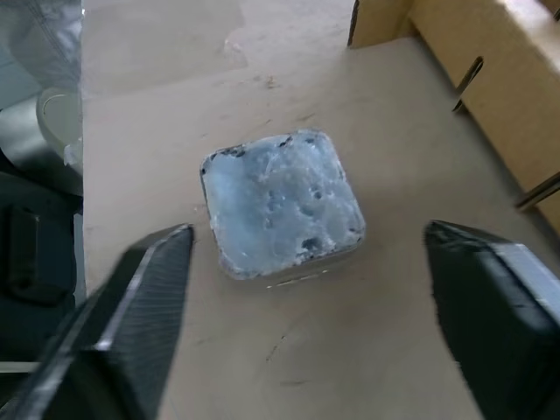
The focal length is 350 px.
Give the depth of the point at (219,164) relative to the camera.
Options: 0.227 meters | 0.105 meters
0.105 meters
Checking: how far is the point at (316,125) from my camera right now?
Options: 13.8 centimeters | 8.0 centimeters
13.8 centimeters
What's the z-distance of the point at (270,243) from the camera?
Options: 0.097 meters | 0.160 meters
0.097 meters
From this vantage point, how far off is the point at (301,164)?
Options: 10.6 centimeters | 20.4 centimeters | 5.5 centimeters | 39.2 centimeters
10.6 centimeters
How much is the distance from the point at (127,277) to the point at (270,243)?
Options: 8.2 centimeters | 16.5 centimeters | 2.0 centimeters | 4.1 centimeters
4.1 centimeters
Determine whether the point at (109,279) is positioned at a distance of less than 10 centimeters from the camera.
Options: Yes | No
Yes
